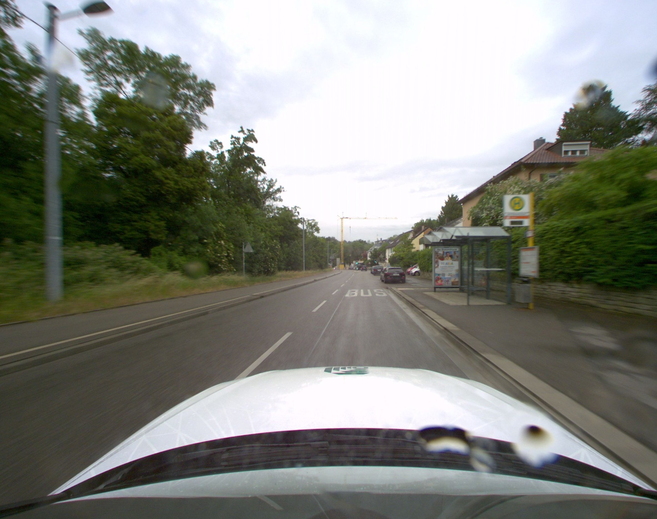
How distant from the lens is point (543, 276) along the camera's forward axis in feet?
31.8

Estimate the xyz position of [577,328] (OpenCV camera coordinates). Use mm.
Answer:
(4952, 1360, 5062)

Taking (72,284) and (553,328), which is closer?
(553,328)

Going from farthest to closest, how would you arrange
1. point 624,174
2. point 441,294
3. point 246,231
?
point 246,231, point 441,294, point 624,174

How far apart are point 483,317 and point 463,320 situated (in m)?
0.82

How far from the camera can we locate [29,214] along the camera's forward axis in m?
9.83

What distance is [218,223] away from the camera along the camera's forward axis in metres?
20.1

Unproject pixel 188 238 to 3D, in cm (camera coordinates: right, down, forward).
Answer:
(-880, -132, 1758)

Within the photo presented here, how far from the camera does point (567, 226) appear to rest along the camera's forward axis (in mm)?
8157

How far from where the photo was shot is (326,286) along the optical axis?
21.8 meters

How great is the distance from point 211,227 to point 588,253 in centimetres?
1889

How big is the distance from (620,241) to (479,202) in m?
10.5

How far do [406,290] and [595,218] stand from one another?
843cm

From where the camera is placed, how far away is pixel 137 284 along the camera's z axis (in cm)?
1070

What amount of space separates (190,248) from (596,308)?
747 inches

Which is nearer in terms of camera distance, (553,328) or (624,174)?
(553,328)

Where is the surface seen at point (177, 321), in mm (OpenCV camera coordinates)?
(-4049, 1660, 7464)

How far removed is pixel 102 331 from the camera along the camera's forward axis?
5836mm

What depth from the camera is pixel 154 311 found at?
333 inches

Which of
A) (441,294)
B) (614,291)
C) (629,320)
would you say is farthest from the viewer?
(441,294)

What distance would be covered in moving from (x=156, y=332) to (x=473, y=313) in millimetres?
7899

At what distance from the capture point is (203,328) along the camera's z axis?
6.65m
